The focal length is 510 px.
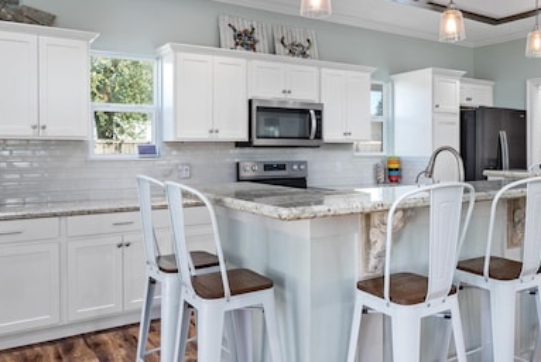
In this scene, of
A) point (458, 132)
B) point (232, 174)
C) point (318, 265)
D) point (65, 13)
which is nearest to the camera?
point (318, 265)

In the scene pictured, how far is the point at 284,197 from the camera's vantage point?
213 cm

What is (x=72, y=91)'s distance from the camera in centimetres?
375

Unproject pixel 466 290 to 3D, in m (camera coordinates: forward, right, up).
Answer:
(2.45, 0.97, -0.54)

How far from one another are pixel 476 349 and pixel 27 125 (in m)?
3.13

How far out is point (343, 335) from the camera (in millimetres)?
2038

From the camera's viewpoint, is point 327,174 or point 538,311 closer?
point 538,311

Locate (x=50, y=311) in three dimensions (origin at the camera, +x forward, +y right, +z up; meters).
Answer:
(3.46, -1.39, -0.83)

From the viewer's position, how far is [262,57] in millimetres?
4490

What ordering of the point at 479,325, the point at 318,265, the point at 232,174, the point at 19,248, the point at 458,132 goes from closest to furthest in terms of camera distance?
the point at 318,265, the point at 479,325, the point at 19,248, the point at 232,174, the point at 458,132

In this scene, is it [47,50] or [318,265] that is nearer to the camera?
[318,265]

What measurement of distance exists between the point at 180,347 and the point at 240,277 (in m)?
0.38

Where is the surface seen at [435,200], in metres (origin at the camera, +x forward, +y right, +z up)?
(1.67, 0.56, -0.06)

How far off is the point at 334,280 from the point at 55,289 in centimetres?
220

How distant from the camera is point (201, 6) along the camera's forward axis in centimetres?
451

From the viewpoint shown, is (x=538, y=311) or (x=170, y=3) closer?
(x=538, y=311)

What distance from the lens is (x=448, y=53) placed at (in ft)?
20.6

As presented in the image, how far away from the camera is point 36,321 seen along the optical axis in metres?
3.42

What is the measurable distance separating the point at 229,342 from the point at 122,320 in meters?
1.48

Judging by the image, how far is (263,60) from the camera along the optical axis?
4505 millimetres

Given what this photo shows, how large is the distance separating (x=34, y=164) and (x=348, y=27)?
3.31 m

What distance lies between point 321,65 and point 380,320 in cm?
318

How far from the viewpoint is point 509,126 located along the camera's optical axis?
18.4 feet
